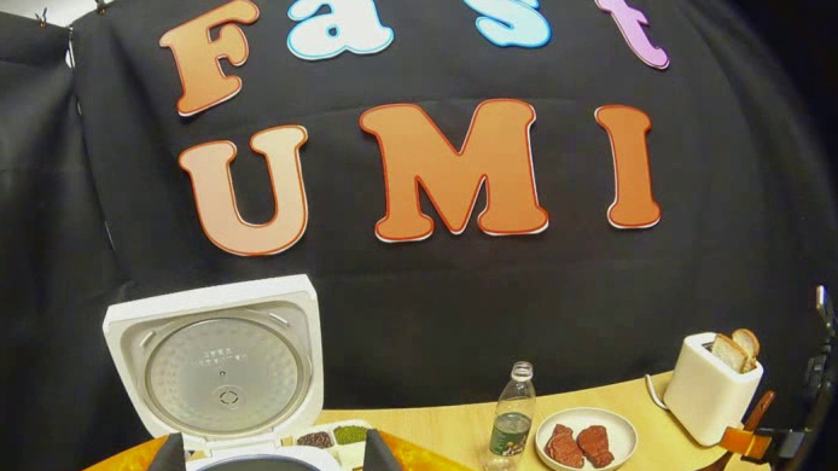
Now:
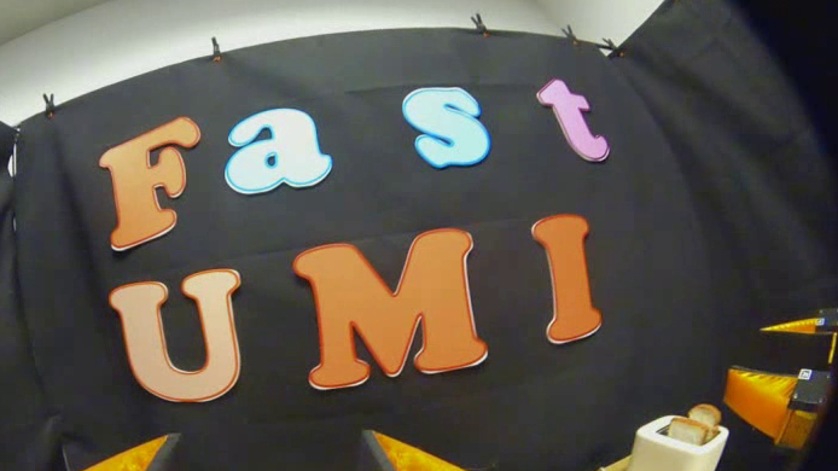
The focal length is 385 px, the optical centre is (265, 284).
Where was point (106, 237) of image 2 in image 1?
[173, 105]
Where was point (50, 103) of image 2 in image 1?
[100, 2]
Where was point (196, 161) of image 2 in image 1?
[257, 34]
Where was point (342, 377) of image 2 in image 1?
[407, 231]
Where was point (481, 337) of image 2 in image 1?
[542, 206]
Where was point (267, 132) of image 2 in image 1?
[326, 8]
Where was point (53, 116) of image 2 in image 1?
[106, 12]
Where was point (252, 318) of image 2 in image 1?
[320, 170]
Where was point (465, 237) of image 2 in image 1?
[528, 109]
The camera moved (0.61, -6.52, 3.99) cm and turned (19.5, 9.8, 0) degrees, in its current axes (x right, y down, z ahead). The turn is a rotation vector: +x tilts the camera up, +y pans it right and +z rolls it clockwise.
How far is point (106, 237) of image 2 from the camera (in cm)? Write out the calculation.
In image 1: (173, 105)
Lens distortion: too large to triangulate
Depth by eye ≈ 90.0 cm
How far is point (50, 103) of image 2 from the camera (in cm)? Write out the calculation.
In image 1: (100, 2)
Lens distortion: too large to triangulate
Depth by eye ≈ 103.1 cm
